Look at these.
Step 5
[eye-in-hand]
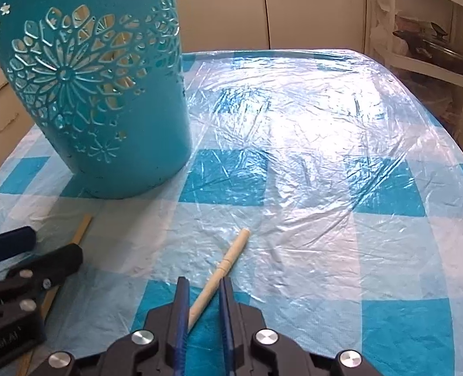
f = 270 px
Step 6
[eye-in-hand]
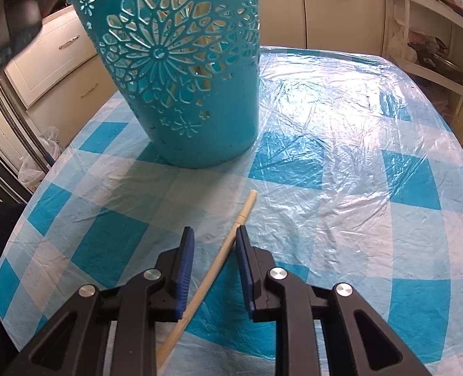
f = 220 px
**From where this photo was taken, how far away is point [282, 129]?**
18.6 centimetres

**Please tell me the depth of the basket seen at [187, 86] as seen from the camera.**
11.1 centimetres

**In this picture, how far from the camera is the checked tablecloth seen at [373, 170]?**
14.3 centimetres

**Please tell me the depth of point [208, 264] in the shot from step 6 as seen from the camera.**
12.2 centimetres

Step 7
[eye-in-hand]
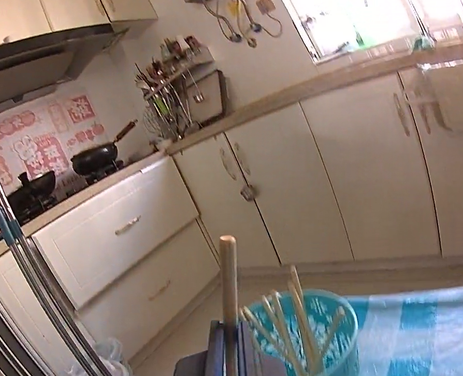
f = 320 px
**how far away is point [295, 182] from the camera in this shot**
122.4 centimetres

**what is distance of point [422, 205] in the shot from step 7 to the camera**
94.8 centimetres

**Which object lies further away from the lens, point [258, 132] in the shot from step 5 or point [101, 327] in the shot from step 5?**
point [258, 132] in the shot from step 5

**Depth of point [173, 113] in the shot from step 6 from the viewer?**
12.7 centimetres

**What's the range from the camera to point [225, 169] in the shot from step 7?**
139.1 centimetres

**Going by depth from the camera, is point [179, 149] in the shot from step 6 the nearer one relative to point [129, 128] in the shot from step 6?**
yes

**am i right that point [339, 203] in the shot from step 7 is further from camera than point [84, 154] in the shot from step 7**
no

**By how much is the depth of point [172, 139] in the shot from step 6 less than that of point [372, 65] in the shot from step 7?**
74.2 centimetres

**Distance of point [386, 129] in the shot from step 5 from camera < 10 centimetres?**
no

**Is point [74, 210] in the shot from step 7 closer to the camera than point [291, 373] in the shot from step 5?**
no

